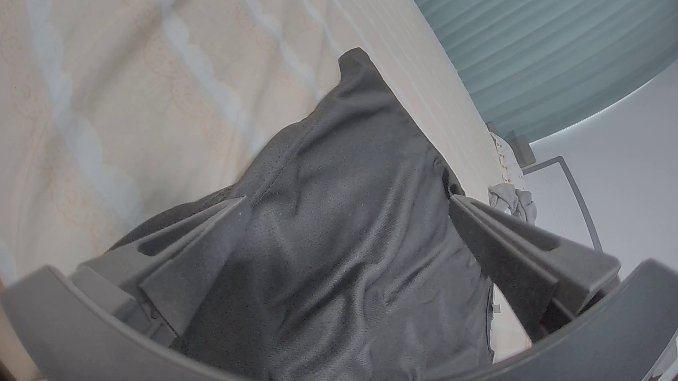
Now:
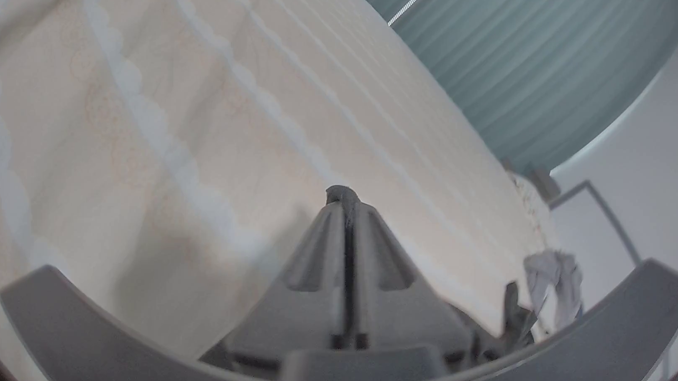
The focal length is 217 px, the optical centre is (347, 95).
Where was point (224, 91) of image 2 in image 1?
[331, 8]
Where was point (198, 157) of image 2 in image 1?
[329, 31]
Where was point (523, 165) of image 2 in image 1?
[506, 132]
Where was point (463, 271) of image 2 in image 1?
[437, 147]
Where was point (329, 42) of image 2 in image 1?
out of view
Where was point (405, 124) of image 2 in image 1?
[409, 55]
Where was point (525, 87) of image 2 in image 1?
[518, 62]
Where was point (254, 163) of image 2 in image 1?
[346, 40]
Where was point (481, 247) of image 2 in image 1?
[450, 147]
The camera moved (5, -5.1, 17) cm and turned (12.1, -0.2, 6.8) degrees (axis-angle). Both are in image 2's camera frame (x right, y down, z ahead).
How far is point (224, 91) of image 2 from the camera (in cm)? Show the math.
Same point in image 1: (331, 8)
Lens distortion: too large to triangulate
Depth by eye ≈ 13.2 cm
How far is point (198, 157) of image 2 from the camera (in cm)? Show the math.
Same point in image 1: (329, 31)
Lens distortion: too large to triangulate
Depth by eye ≈ 9.6 cm
